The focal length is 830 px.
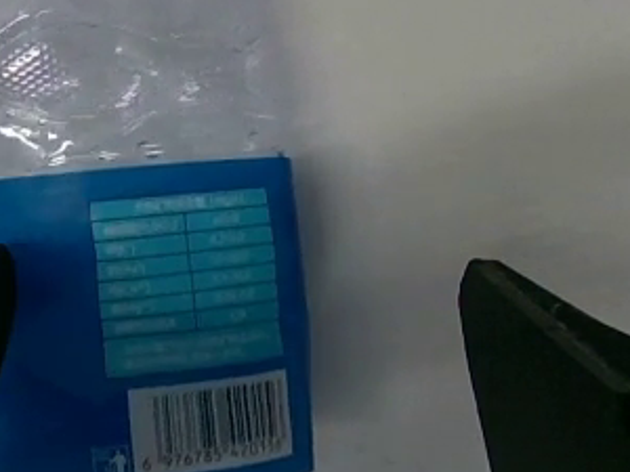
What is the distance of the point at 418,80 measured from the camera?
19.9 cm

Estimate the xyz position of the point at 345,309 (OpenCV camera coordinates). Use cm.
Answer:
(0.7, 1.7, 20.0)

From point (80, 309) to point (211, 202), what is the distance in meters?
0.030

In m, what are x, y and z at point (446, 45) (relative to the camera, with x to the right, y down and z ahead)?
(0.032, -0.046, 0.199)

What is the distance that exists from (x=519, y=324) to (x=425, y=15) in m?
0.103

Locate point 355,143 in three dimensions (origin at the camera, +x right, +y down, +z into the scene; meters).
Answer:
(0.010, -0.022, 0.199)

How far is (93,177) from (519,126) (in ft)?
0.348

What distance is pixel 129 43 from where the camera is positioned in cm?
19.0

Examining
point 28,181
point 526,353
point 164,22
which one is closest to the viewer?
point 526,353

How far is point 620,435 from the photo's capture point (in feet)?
0.285

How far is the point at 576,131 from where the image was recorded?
0.659 feet

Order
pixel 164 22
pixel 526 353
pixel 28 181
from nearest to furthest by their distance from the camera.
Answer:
pixel 526 353 < pixel 28 181 < pixel 164 22

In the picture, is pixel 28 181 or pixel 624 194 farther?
pixel 624 194

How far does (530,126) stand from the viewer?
200mm

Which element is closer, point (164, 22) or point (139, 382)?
point (139, 382)

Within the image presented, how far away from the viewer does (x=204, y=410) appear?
0.149 m

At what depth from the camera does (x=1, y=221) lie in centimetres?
14.3

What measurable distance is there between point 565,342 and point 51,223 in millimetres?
88

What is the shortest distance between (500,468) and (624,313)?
8.6 cm

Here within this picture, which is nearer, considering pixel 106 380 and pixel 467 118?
pixel 106 380

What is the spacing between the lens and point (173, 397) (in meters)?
0.147

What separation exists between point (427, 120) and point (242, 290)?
73 mm

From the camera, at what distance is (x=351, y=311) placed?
0.200m
